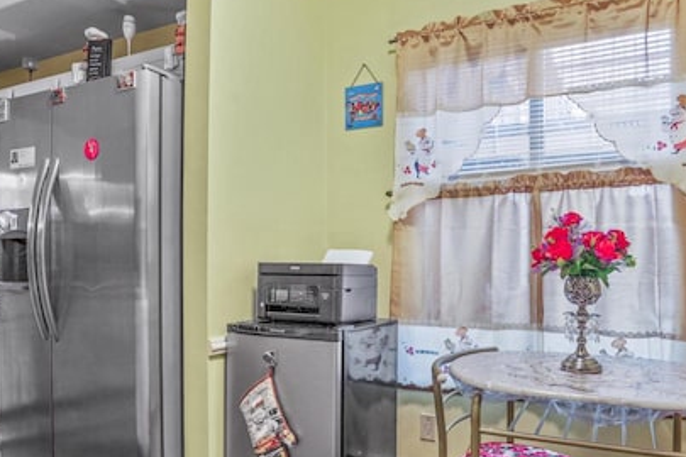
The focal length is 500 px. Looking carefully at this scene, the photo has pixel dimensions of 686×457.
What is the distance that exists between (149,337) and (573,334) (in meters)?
1.67

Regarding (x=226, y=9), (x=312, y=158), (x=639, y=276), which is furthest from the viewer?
(x=312, y=158)

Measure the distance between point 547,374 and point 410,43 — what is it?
165 cm

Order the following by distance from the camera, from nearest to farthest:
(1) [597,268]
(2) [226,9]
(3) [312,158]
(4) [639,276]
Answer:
(1) [597,268]
(4) [639,276]
(2) [226,9]
(3) [312,158]

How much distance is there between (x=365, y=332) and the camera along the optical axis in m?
1.90

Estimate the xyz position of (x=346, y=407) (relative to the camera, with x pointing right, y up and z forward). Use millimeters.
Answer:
(19, -650, 1789)

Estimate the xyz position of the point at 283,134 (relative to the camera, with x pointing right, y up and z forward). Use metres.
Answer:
(-0.26, 0.43, 2.40)

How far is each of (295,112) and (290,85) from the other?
0.41 ft

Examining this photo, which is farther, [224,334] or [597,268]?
[224,334]

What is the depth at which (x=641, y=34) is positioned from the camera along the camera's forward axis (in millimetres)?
1854

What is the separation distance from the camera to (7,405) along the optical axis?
8.00 ft

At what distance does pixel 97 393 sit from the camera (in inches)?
83.2

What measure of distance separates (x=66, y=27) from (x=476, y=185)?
2.78 m

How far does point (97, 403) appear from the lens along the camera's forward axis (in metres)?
2.11

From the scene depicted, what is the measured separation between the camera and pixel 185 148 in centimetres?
213

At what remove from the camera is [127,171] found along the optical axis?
2070 mm

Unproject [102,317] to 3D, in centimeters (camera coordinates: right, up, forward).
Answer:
(-94, -36, 211)

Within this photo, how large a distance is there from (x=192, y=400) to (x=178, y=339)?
0.25 metres

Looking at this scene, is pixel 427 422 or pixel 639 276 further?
pixel 427 422

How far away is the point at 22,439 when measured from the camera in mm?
2371

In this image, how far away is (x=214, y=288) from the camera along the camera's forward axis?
6.65 feet

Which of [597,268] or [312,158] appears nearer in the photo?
[597,268]

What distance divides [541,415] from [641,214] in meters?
0.94
